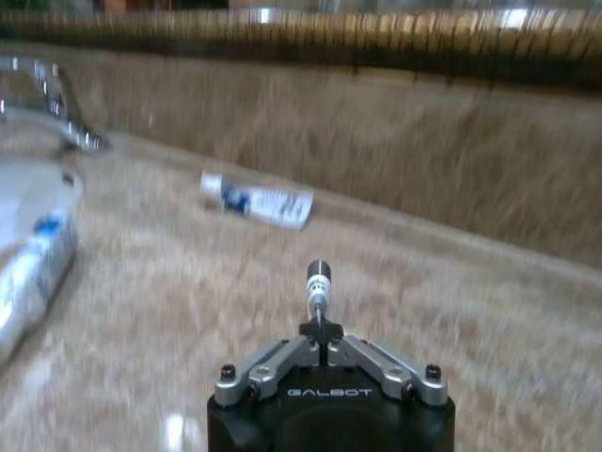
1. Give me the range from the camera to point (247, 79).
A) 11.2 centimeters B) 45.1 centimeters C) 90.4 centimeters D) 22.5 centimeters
B) 45.1 centimeters
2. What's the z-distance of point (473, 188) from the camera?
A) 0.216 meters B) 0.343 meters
B) 0.343 meters
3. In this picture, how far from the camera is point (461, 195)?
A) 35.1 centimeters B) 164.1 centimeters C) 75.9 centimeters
A) 35.1 centimeters
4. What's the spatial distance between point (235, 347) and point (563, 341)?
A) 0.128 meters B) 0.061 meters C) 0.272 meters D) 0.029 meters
C) 0.272 meters
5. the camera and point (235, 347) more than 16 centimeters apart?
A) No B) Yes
B) Yes
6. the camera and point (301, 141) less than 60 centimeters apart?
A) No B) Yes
B) Yes
